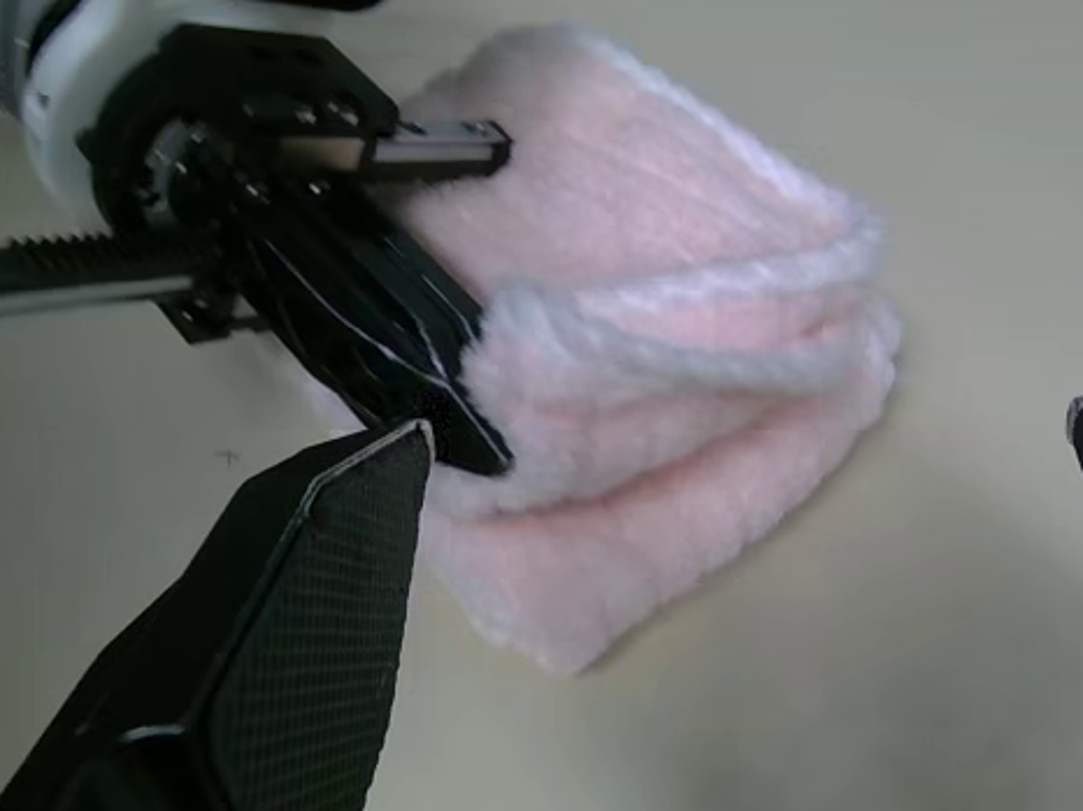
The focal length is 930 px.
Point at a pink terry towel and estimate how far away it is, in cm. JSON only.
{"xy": [677, 468], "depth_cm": 21.2}
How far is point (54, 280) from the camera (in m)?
0.16
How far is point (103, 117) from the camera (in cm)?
17.7
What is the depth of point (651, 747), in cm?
18.6
